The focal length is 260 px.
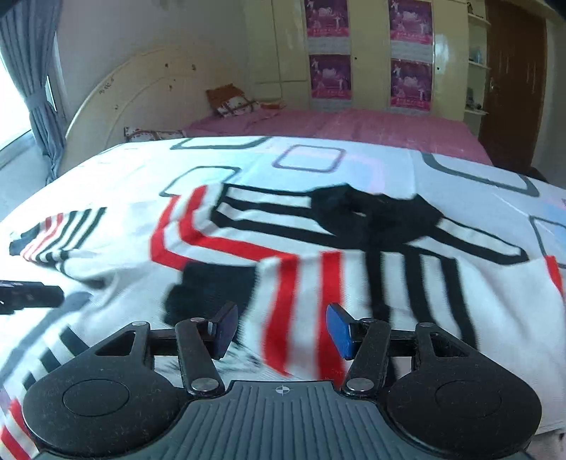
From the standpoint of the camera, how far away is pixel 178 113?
1495 millimetres

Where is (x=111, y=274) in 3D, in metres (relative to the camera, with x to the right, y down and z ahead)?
(-0.184, 0.031, 0.236)

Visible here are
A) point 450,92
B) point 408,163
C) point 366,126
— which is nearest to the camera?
point 408,163

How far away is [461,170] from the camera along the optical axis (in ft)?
1.240

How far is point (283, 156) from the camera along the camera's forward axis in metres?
0.447

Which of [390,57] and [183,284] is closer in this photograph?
[183,284]

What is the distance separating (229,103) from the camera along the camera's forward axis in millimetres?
1764

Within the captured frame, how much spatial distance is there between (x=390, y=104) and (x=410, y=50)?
0.585 meters

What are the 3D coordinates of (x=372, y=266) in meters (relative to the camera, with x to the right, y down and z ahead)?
(0.075, 0.018, 0.215)

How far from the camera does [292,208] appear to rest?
30.9cm

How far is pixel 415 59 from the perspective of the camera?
1685mm

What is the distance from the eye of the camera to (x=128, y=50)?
1.016 metres

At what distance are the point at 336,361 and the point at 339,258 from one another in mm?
92

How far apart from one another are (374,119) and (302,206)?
4.834 ft

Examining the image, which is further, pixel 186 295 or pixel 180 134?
pixel 180 134

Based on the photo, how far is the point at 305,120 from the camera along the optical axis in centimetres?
163.8

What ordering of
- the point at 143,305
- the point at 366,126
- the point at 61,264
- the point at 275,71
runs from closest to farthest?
1. the point at 143,305
2. the point at 61,264
3. the point at 366,126
4. the point at 275,71

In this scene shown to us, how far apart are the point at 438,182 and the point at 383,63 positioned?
2.213 m

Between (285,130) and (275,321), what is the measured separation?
1.505 m

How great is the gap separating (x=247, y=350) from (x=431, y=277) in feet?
0.533

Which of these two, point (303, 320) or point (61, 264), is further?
point (61, 264)

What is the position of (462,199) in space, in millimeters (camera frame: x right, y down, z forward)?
(252, -65, 308)

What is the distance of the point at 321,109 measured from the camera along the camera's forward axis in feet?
7.554
